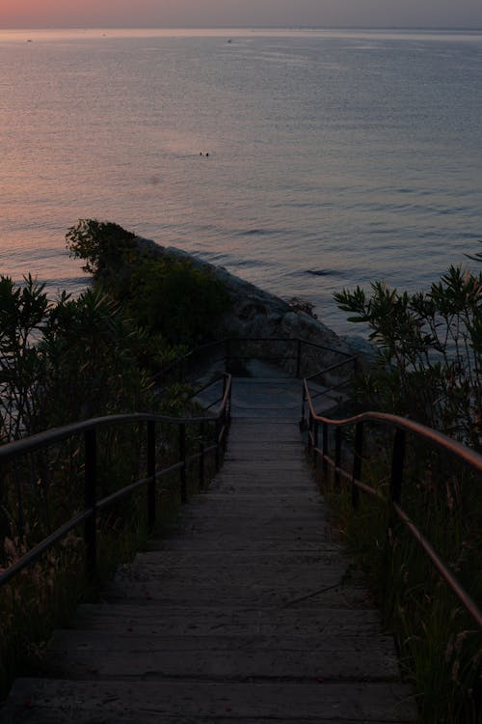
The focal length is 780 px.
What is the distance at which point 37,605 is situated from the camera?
3367 mm

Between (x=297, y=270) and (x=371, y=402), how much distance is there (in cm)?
3117

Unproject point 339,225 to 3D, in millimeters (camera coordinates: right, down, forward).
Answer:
(6057, -8362, 47656)

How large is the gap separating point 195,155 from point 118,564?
231ft

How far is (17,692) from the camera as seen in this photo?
2717 mm

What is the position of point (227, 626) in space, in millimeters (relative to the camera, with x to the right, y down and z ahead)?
(-59, 1191, 3498)

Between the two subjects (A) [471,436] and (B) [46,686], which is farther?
(A) [471,436]

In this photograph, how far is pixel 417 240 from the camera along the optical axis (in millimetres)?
44688

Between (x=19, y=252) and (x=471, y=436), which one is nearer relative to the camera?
(x=471, y=436)

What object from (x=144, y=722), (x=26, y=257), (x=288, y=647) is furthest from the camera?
(x=26, y=257)

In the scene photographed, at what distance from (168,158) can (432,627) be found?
69874 millimetres

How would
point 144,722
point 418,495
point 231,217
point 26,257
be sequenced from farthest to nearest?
point 231,217, point 26,257, point 418,495, point 144,722

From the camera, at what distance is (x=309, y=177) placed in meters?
61.7

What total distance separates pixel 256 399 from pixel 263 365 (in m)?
2.11

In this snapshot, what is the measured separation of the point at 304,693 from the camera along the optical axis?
110 inches

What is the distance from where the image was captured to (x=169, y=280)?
61.3 ft

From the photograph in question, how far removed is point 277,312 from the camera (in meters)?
20.1

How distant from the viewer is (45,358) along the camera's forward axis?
6594 mm

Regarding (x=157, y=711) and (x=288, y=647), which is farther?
(x=288, y=647)

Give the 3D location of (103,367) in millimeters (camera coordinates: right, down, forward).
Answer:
(-1265, 49, 7156)

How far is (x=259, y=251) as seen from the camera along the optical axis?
4197 centimetres

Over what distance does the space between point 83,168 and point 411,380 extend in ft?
207

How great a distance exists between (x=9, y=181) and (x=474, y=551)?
6113 centimetres
